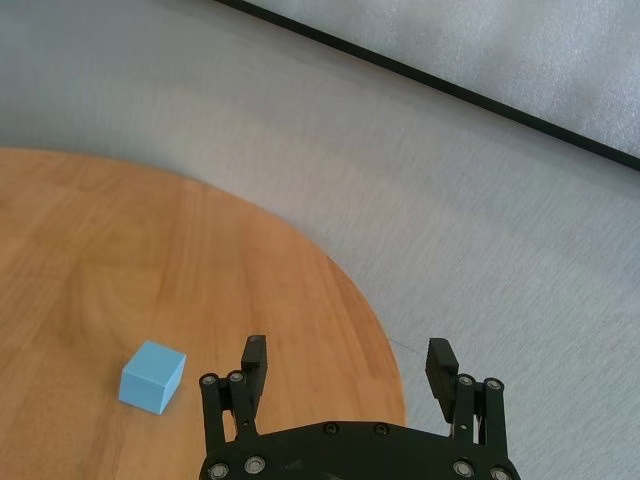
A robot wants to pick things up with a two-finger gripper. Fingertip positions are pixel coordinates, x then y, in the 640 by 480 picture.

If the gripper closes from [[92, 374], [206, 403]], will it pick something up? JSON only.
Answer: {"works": true}

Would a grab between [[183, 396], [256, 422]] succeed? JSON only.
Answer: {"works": false, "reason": "misses"}

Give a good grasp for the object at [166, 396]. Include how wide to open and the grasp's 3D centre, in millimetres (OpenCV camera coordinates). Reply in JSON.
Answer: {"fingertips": [[116, 371], [189, 399]], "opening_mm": 54, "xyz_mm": [-117, 100, 273]}

